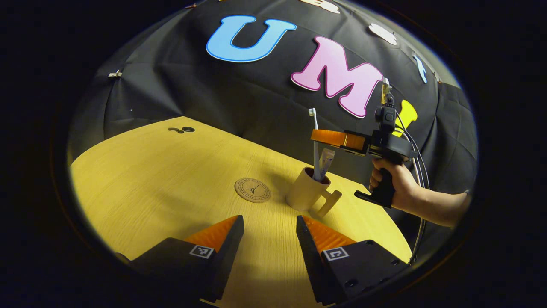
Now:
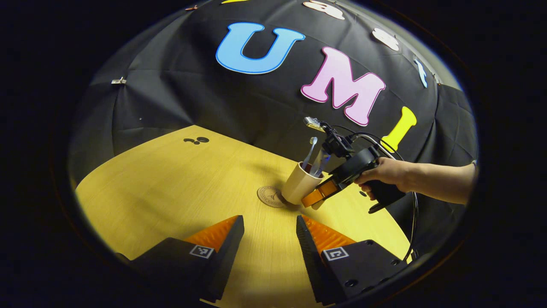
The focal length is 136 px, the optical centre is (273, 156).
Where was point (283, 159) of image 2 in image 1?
[273, 152]
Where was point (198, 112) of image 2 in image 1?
[187, 103]
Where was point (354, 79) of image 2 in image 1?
[349, 68]
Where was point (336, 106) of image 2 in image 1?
[329, 95]
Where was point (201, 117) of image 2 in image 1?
[190, 109]
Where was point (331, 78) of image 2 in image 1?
[324, 66]
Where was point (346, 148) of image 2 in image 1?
moved
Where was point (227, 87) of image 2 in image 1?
[216, 76]
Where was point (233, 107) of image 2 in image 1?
[221, 97]
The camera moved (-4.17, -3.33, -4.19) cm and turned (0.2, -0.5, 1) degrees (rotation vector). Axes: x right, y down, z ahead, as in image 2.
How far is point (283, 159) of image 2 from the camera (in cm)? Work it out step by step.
In image 1: (273, 152)
Lens distortion: small
With the camera's turn undone = (273, 152) rotated by (-0.2, 0.5, -1) degrees = (274, 152)
Disparity in x = 274 − 283 = -9 px, too small to triangulate
Depth ≈ 63.8 cm
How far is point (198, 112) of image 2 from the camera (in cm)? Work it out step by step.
In image 1: (187, 103)
Lens distortion: too large to triangulate
Depth ≈ 53.0 cm
